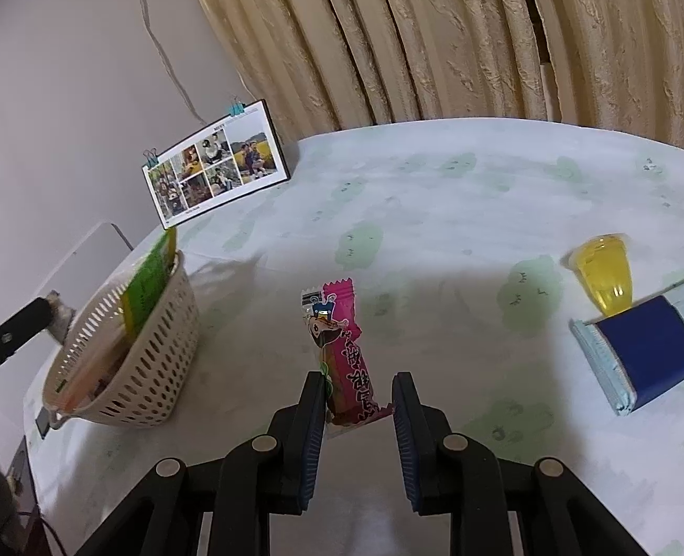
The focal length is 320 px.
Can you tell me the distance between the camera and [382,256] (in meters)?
0.26

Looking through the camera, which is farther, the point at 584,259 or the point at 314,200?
the point at 314,200

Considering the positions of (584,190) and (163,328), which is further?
(584,190)

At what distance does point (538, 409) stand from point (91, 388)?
28.1cm

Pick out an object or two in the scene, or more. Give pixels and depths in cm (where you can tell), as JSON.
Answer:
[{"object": "photo card", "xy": [214, 174], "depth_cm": 51.3}, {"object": "yellow jelly cup", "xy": [605, 274], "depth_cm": 14.8}, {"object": "pink snack bar", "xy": [343, 352], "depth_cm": 12.5}, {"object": "green bag", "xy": [149, 284], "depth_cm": 19.1}, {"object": "blue-and-pale-blue packet", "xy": [649, 352]}, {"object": "basket", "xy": [151, 363], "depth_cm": 18.2}]

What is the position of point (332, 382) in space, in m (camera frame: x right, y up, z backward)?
(-0.004, -0.040, -0.119)

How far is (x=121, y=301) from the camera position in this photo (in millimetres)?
164

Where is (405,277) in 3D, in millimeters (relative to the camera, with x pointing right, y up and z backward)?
(47, 0, -236)

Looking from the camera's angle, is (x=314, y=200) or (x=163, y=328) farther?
(x=314, y=200)

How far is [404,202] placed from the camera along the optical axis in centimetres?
31.7

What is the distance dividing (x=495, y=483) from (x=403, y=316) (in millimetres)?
154

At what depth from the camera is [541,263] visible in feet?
0.65

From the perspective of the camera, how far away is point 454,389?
0.16m

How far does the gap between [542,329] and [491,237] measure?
0.316 ft

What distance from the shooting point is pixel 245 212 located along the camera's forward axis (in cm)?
45.7

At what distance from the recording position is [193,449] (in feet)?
0.60

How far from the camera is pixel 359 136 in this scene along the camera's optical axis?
0.47 m

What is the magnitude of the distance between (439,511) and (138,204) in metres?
1.18
